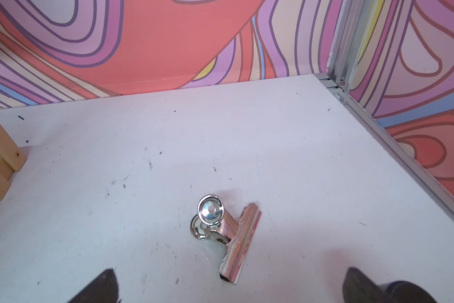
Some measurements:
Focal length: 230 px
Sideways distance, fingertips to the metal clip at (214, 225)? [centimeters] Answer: Left 1.7 cm
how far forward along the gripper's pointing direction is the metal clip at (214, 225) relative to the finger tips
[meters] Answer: Roughly 0.084 m
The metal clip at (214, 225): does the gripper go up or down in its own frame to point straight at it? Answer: Down
